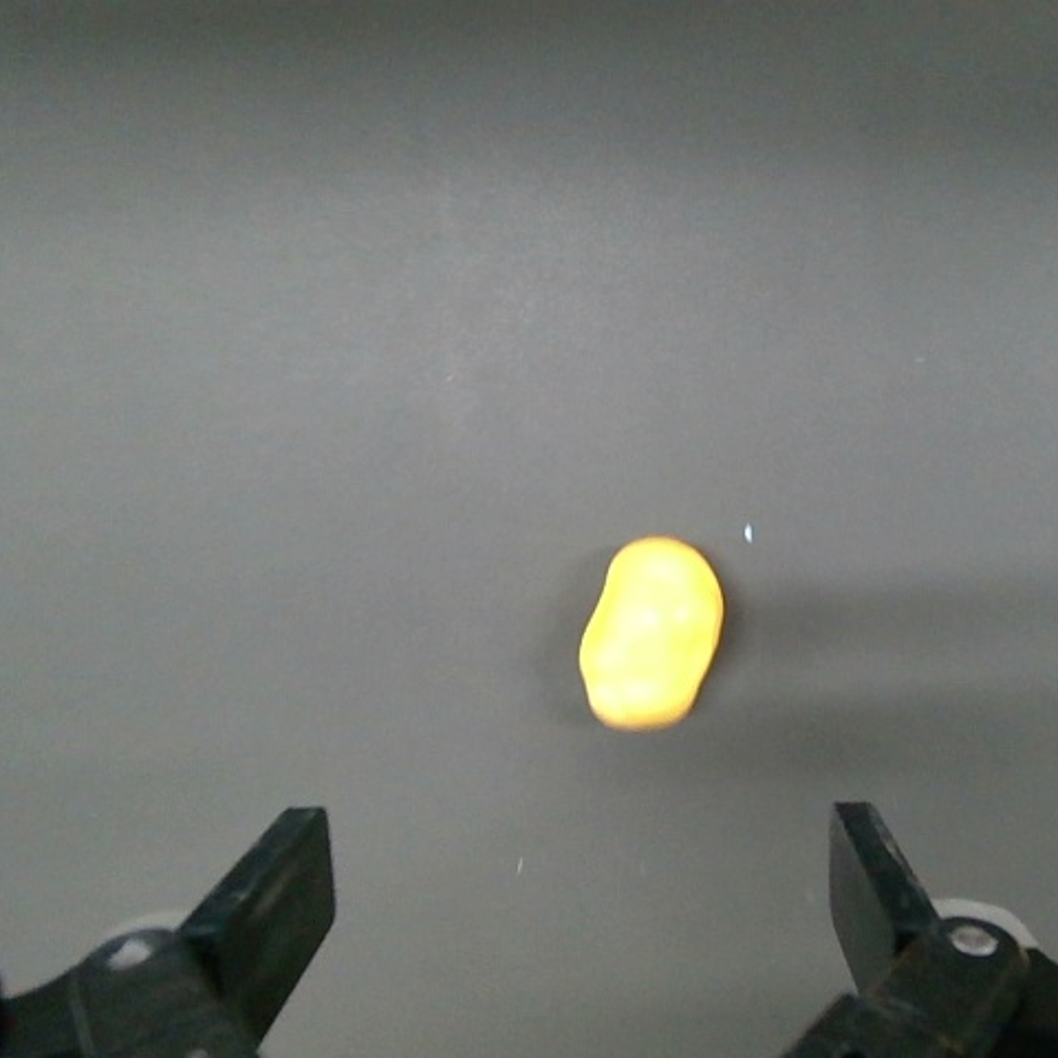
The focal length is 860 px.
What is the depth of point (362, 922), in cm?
46.9
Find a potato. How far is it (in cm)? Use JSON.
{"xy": [651, 631], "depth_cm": 39.8}
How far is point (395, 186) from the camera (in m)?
0.424
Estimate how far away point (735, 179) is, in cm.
42.3
